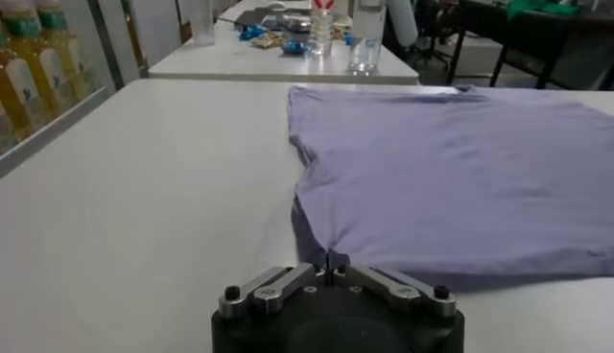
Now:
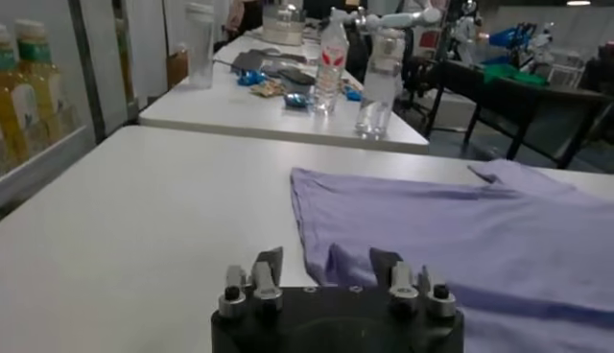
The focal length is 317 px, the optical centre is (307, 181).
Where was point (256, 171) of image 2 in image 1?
[248, 106]
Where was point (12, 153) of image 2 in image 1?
[48, 111]
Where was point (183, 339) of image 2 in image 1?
[180, 212]
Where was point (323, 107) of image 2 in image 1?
[320, 53]
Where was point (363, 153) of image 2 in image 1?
[355, 87]
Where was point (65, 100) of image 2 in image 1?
[84, 62]
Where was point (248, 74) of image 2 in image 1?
[250, 29]
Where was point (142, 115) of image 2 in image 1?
[151, 70]
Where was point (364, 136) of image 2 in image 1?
[355, 73]
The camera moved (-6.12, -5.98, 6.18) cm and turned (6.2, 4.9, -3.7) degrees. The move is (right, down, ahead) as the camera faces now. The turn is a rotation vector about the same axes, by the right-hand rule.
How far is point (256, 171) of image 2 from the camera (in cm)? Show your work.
Same point in image 1: (248, 106)
Lens distortion: small
Corrected for the turn = (248, 106) rotated by (-6.2, -4.9, 3.7) degrees = (225, 136)
Parallax in y = 136 − 171 = -35 px
Pixels from centre = 136 − 181 = -45 px
Depth = (focal length × move down − pixels from centre × move ahead) ÷ parallax = (317 × (-5.98) − (-45) × 6.18) ÷ (-35) = (-1895.66 − (-278.1)) ÷ (-35) = -1617.56 ÷ (-35) = 46.2 cm
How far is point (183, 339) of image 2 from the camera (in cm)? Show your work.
Same point in image 1: (180, 212)
Lens distortion: small
Corrected for the turn = (180, 212) rotated by (-6.2, -4.9, 3.7) degrees = (142, 239)
Parallax in y = 239 − 339 = -100 px
Pixels from centre = 239 − 181 = 58 px
Depth = (focal length × move down − pixels from centre × move ahead) ÷ parallax = (317 × (-5.98) − 58 × 6.18) ÷ (-100) = (-1895.66 − 358.44) ÷ (-100) = -2254.1 ÷ (-100) = 22.5 cm
